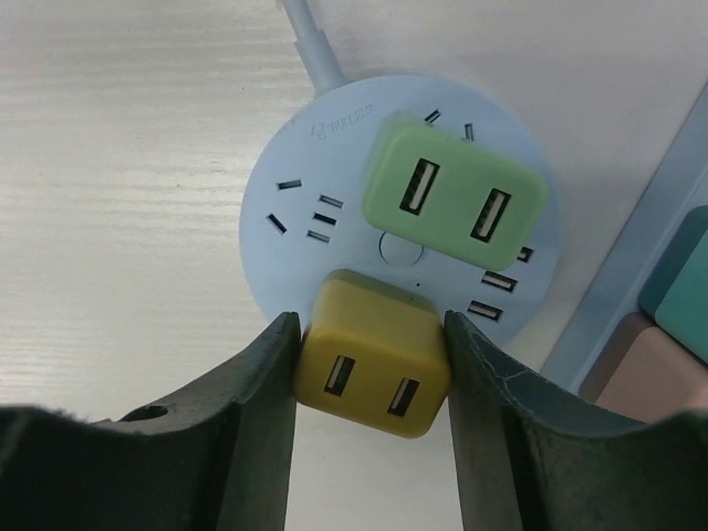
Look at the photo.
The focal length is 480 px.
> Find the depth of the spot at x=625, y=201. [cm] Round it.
~18 cm
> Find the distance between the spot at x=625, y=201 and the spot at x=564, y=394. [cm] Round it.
~13 cm
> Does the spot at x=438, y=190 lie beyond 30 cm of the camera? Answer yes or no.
no
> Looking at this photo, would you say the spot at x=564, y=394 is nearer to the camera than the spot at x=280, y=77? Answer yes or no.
yes
